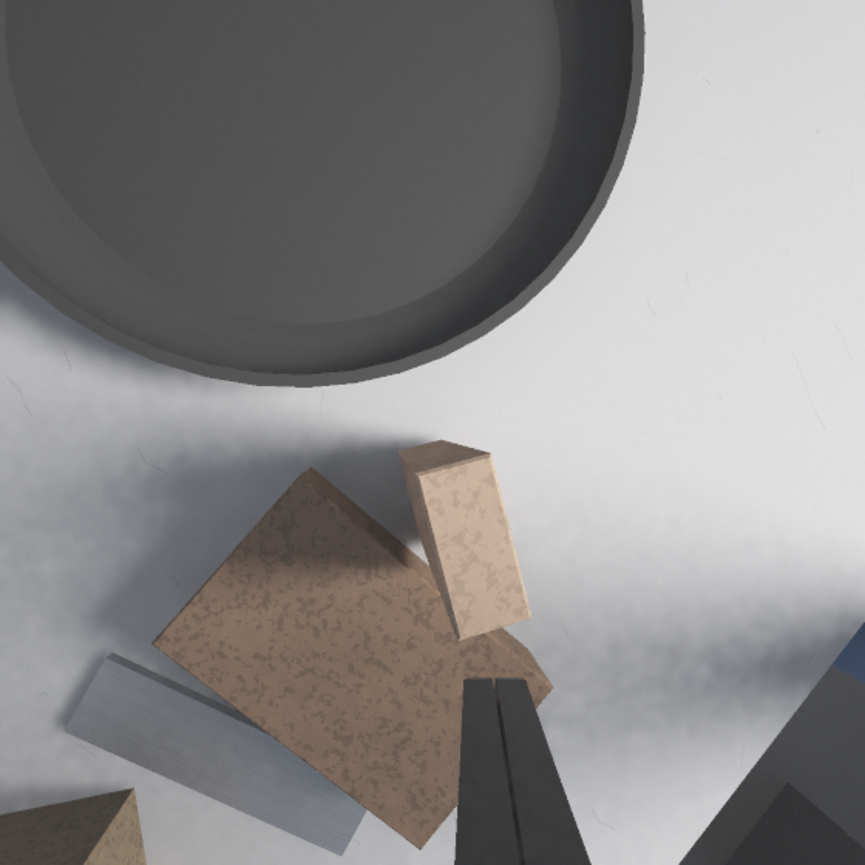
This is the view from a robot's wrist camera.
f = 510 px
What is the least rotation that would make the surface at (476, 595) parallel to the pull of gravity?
90°
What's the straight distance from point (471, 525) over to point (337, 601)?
3.1 in
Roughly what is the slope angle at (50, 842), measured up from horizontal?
90°
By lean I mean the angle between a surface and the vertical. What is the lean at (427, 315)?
68°
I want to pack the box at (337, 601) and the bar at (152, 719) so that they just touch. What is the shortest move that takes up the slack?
0.2 in
